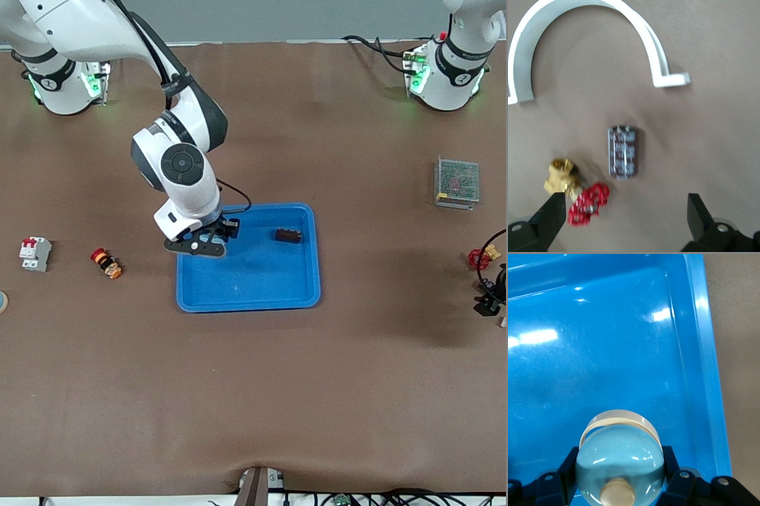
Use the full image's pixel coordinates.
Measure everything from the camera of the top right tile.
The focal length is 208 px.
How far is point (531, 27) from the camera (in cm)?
19.7
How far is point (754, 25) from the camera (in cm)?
16.0
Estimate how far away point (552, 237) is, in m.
0.129
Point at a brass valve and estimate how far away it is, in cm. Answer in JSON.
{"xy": [562, 179], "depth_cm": 22.7}
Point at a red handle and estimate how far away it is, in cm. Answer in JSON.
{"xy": [588, 204], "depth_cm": 20.2}
